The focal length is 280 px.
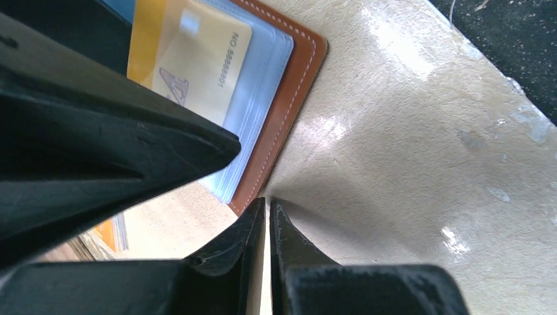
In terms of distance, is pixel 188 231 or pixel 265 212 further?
pixel 188 231

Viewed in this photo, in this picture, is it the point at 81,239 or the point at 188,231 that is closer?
the point at 188,231

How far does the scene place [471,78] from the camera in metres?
0.088

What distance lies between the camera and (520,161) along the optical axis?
8.9cm

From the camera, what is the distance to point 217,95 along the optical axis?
135 mm

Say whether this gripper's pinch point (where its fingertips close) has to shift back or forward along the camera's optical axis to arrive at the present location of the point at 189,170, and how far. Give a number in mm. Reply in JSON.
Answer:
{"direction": "back", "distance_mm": 51}

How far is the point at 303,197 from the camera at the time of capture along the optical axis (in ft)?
0.460

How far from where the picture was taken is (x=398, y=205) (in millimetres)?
116

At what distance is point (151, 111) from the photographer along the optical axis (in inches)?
2.78

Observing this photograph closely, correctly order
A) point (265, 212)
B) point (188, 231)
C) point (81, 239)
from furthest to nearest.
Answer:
point (81, 239), point (188, 231), point (265, 212)

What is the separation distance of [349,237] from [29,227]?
117 millimetres

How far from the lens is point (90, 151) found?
0.235ft

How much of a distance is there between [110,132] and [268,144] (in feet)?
0.247

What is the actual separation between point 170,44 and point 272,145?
2.67 inches

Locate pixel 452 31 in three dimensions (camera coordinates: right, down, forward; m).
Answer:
(0.053, -0.040, 0.087)

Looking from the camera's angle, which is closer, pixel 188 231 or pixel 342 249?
pixel 342 249

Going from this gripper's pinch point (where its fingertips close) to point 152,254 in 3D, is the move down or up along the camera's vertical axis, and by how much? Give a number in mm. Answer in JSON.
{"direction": "down", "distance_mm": 62}

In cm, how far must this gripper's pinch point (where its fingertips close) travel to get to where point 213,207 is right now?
5.1

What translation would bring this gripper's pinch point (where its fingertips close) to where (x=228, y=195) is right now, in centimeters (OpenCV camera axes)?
(-2.3, -0.4, 0.9)

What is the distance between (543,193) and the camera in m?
0.088

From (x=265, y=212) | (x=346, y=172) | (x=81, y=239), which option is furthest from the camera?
(x=81, y=239)

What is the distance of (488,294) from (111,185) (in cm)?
13.9

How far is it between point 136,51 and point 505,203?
166mm

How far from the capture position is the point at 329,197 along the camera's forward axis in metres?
0.132

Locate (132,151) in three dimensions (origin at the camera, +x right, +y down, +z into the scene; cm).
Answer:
(-4.2, -0.2, 7.9)

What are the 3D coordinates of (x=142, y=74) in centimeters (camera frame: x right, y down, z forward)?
(-7.1, -4.3, 14.1)

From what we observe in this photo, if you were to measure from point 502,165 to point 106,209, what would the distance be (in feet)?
0.416
